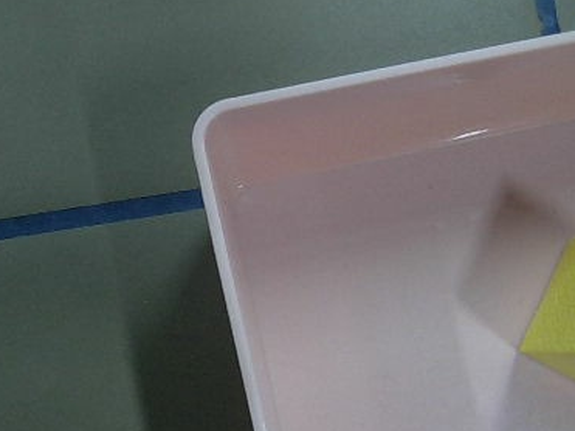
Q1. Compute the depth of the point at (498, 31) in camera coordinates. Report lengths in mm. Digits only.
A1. 374

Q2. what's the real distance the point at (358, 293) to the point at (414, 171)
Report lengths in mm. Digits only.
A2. 66

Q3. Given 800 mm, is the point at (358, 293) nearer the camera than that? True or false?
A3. true

